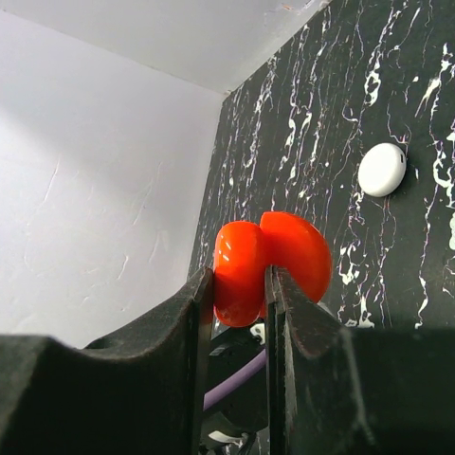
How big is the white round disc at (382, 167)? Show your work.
Real span ≈ 4.7 cm
Edge pixels: (373, 195), (390, 144)
Span in the image = √((390 − 373)² + (195 − 144)²) = 54 px
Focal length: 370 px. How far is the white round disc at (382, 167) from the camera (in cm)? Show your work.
Distance from the camera = focal length × real span / span in the image = 370 × 4.7 / 54 = 32.2 cm
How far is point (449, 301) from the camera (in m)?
0.265
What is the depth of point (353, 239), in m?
0.374
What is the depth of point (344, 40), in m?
0.471
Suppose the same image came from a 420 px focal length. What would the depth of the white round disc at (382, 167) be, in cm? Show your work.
Distance from the camera = focal length × real span / span in the image = 420 × 4.7 / 54 = 36.6 cm
